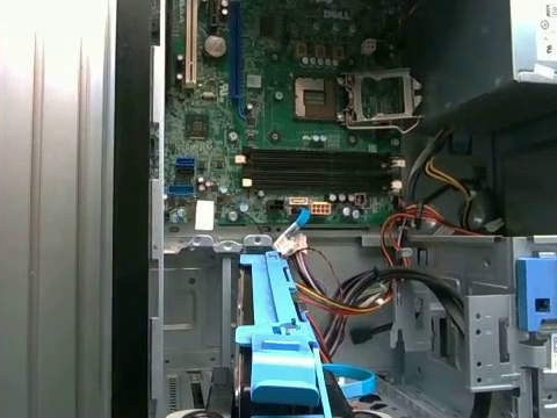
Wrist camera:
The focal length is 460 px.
Where along the depth axis is the spot at pixel (29,352), counting from the camera? Answer in a sentence.
From the viewpoint of this photo, the spot at pixel (29,352) is 38.4 cm away.
Say which is nearer to the lens: the spot at pixel (192,215) or the spot at pixel (504,36). Answer in a sentence.
Comparing the spot at pixel (192,215) and the spot at pixel (504,36), the smaller distance from the camera belongs to the spot at pixel (504,36).
How far back from the lens is the spot at pixel (63,310)? Answer in a sentence.
The distance from the camera to the spot at pixel (63,310) comes out to 39.3 cm.
Quick check: how far is the spot at pixel (530,19) from the spot at pixel (192,215)? Answer in a sentence.
Between the spot at pixel (530,19) and the spot at pixel (192,215), the distance is 29.7 cm.
Checking: how far is the spot at pixel (530,19) from my camera right now? Answer in a sentence.
Measured from the camera, the spot at pixel (530,19) is 32.6 cm away.
